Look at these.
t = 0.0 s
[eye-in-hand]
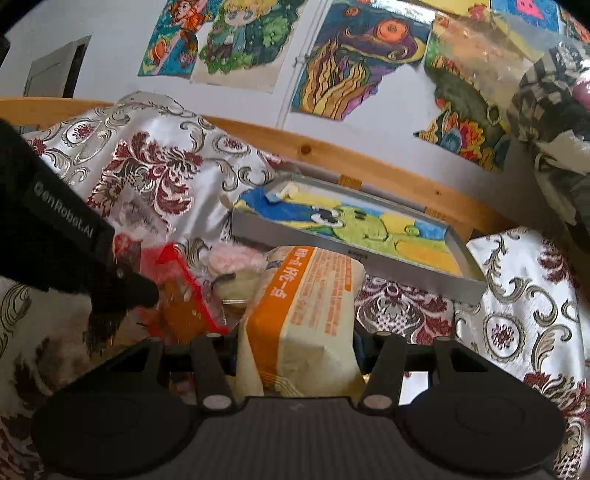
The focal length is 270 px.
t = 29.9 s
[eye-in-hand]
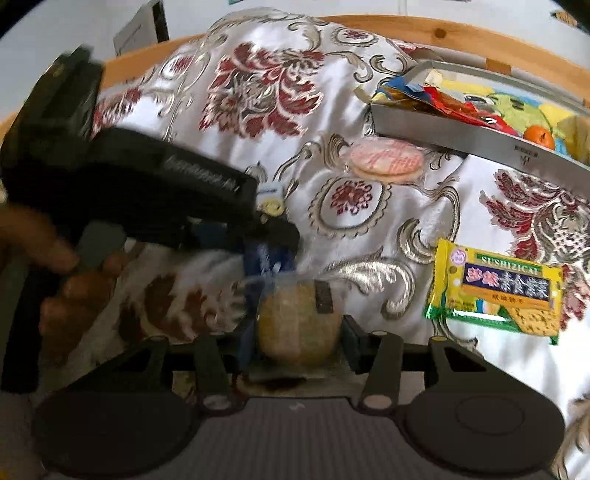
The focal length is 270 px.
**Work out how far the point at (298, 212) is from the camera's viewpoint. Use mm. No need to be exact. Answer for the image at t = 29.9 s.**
221mm

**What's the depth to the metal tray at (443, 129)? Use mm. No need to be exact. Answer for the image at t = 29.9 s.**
214mm

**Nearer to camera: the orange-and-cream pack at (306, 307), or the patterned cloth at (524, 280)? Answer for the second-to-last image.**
the orange-and-cream pack

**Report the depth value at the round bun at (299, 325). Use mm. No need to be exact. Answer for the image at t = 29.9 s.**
118mm

